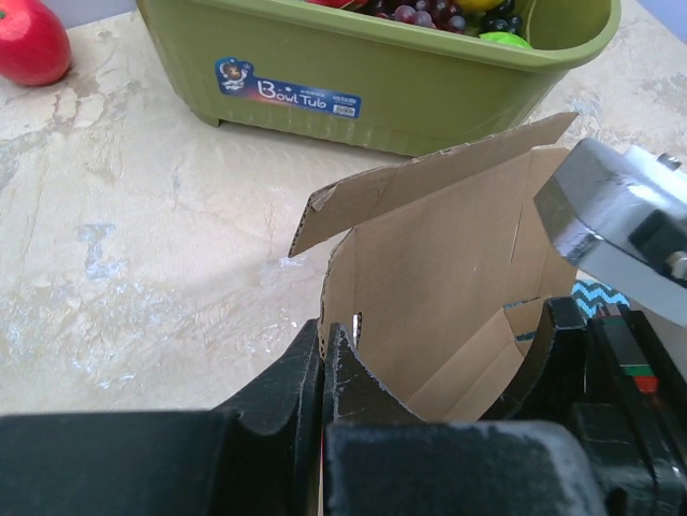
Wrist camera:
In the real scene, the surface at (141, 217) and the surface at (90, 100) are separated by 148 millimetres, point to point.
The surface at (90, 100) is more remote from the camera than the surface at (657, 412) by 308 millimetres.
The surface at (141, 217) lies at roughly 374 millimetres from the camera.
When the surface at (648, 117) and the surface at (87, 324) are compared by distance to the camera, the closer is the surface at (87, 324).
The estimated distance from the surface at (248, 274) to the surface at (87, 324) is 133 millimetres.
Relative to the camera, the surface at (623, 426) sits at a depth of 105 millimetres.
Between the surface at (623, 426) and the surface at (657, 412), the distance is 11 millimetres.
